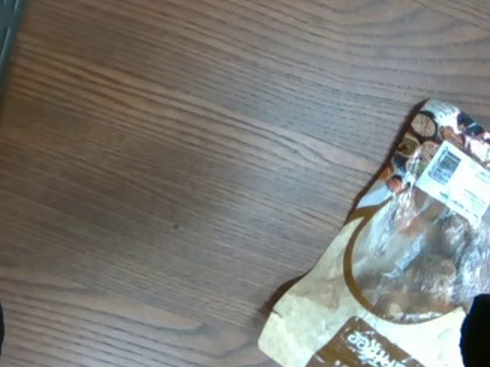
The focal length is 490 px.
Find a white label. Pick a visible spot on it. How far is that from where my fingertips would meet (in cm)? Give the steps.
Where the fingertips would meet: at (223, 316), depth ≈ 9.5 cm
White label: at (457, 182), depth ≈ 34.6 cm
Forward = object depth - fingertip depth = 34.6 - 9.5 = 25.1 cm
Right of the fingertips ≈ 16.4 cm
Down from the fingertips ≈ -0.7 cm
Distance = √(forward² + right² + down²) = √(25.1² + 16.4² + (-0.7)²) = 30.0 cm
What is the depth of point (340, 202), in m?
0.38
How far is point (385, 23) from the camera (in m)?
0.37
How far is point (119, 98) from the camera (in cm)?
36.3
